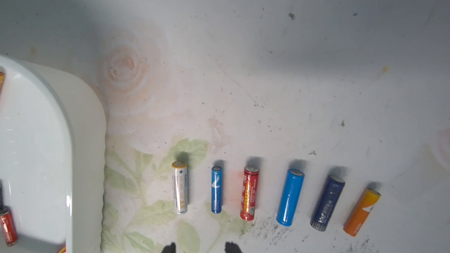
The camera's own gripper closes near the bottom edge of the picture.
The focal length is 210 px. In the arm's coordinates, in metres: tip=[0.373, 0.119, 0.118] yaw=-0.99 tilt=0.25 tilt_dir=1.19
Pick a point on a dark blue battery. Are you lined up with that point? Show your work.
Dark blue battery: at (336, 183)
Where the gripper would land: (212, 161)
Gap right in the image ≈ 0.106 m
Gap up in the image ≈ -0.008 m
Image right, in the arm's axes = (cos(yaw), sin(yaw)) = (cos(-0.99), sin(-0.99)) = (0.549, -0.836)
Image up, in the arm's axes = (-sin(yaw), cos(yaw)) = (0.836, 0.549)
Move = gap right × image right + gap up × image up = 0.106 × (0.549, -0.836) + (-0.008) × (0.836, 0.549) = (0.052, -0.093) m
Target = tip + move = (0.373, 0.119) + (0.052, -0.093) = (0.425, 0.026) m
Distance to move = √(0.052² + (-0.093)²) = 0.107 m
Lined up (within 0.02 m)? 0.107 ≥ 0.02, so no
